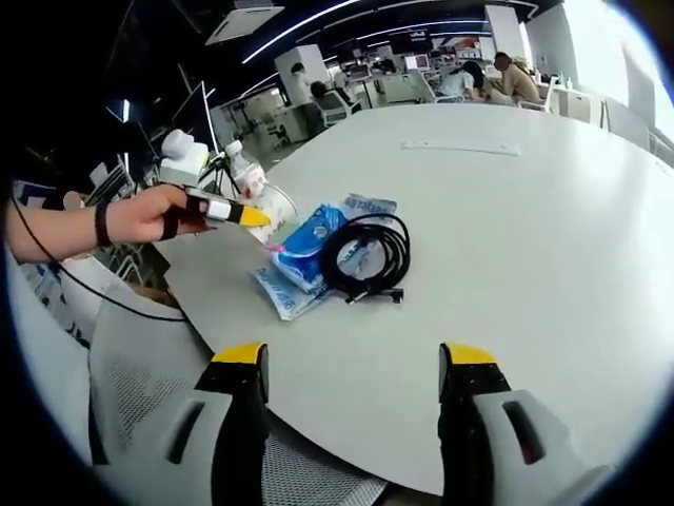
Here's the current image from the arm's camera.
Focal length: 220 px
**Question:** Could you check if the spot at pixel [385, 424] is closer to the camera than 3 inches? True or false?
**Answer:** False.

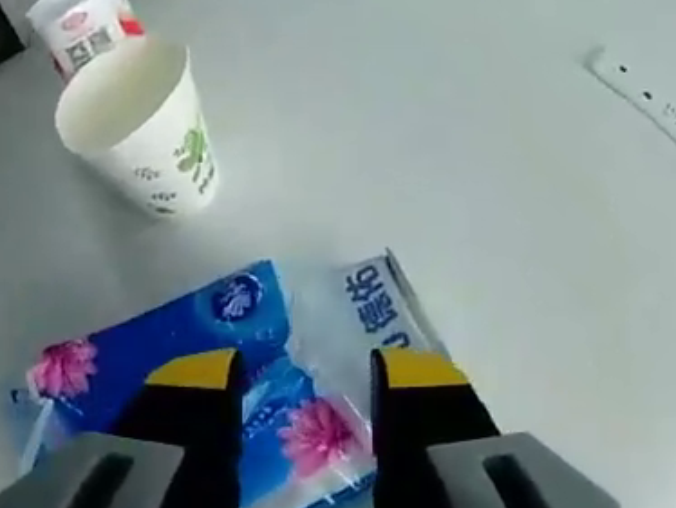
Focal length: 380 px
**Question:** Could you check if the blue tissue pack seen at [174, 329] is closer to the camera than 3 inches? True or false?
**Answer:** False.

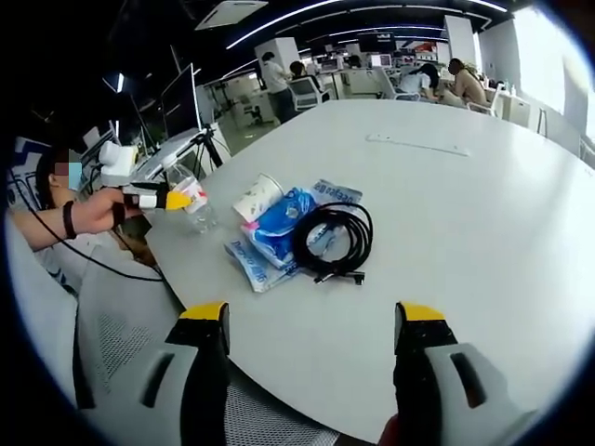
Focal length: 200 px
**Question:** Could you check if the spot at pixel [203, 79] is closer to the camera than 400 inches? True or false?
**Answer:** True.

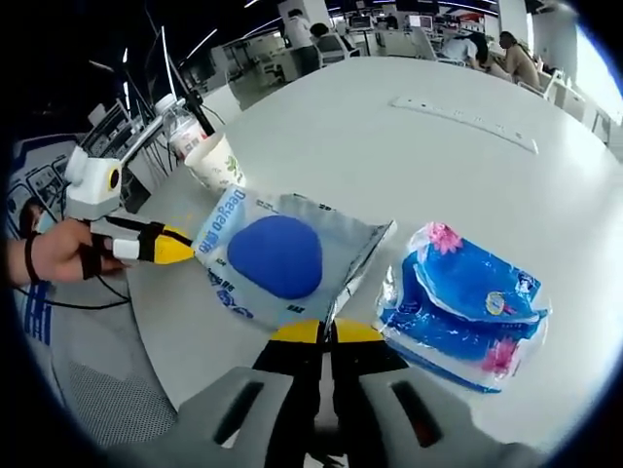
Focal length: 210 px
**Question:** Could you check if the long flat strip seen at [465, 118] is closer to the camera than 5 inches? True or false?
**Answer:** False.

